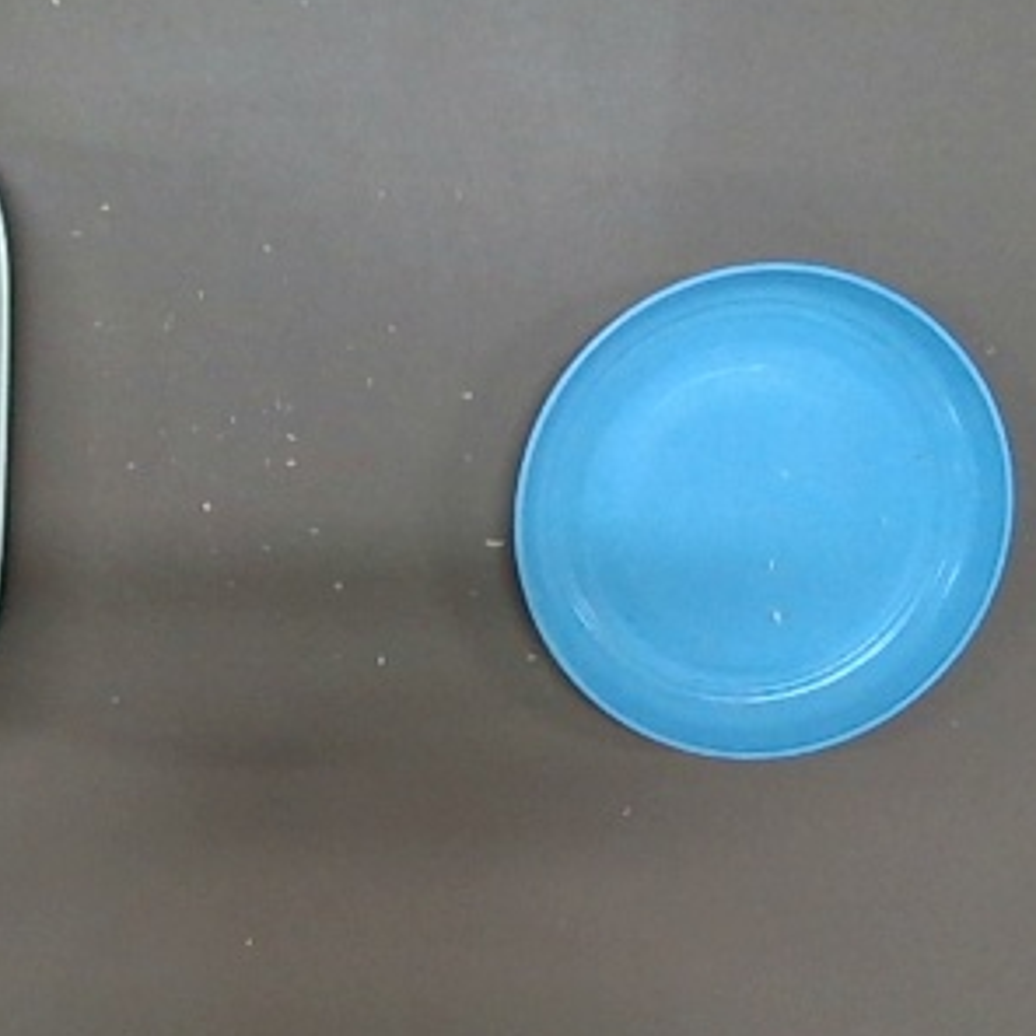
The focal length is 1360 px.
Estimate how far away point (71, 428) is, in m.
0.541
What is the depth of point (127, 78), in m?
0.512
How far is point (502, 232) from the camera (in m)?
0.529
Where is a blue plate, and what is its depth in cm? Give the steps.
Pixel: (768, 467)
Endpoints: (582, 691), (944, 329)
Apparent size = sqrt((944 - 582)**2 + (691 - 329)**2) = 512 px
True size ~ 19.8 cm
Distance = focal length * true size / apparent size = 1360 * 19.8 / 512 = 52.6 cm
